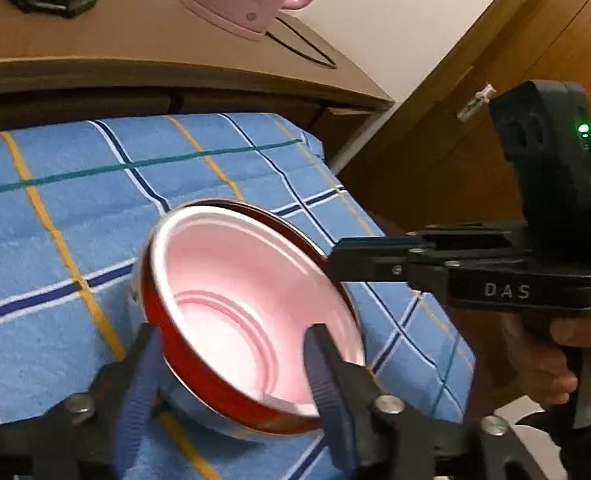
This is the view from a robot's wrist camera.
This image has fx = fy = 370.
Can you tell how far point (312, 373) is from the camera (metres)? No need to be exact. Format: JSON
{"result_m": 0.11}
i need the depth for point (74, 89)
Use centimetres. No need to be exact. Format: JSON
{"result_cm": 24}
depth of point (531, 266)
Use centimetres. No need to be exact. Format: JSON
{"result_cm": 13}
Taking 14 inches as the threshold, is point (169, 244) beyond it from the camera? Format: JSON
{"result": false}
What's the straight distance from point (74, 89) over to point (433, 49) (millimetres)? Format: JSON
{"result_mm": 852}
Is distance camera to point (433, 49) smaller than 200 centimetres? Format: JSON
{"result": true}
